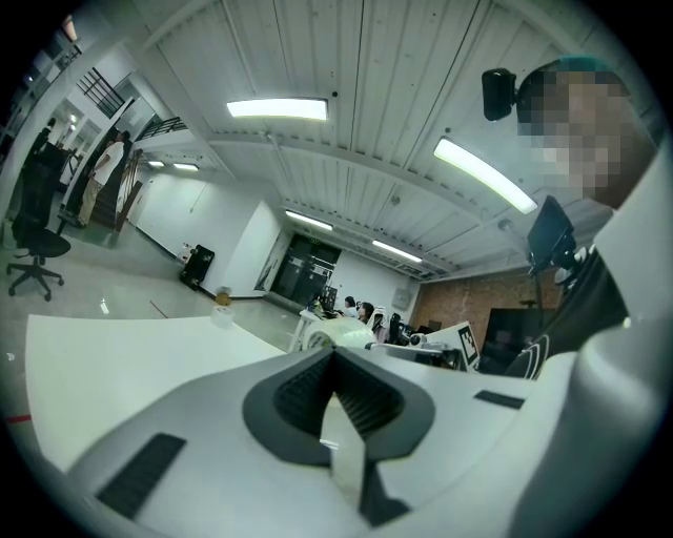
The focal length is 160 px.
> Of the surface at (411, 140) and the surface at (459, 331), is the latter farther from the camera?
no
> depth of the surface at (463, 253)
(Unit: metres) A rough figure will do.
2.6 metres, roughly.
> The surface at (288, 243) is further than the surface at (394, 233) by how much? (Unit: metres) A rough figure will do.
That's about 1.2 metres.
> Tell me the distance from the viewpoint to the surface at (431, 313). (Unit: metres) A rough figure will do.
Approximately 3.5 metres.
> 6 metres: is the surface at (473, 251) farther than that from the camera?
no
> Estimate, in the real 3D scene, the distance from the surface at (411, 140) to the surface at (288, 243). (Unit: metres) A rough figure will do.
Around 3.8 metres.
